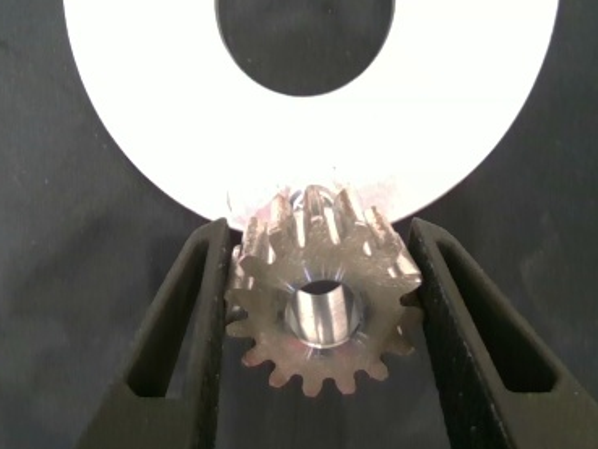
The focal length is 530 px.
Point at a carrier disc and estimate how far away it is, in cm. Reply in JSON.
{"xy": [310, 88], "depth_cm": 15.7}
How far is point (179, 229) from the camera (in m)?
0.176
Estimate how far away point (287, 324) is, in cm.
10.8
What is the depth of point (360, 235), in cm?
10.2
